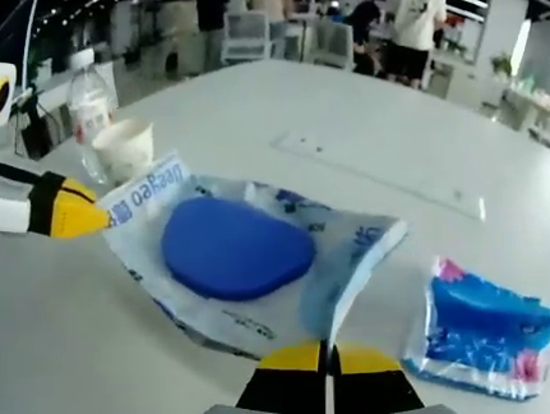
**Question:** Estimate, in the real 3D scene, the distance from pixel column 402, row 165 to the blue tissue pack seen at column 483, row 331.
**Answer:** Approximately 250 millimeters.

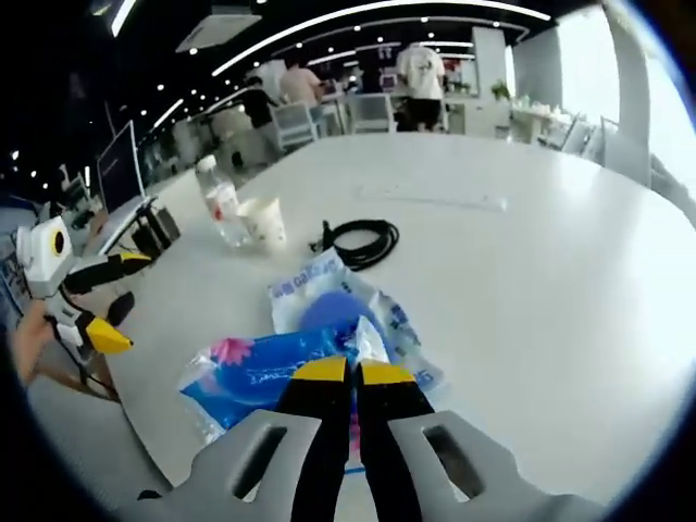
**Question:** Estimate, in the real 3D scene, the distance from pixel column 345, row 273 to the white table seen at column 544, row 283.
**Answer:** Approximately 260 millimeters.

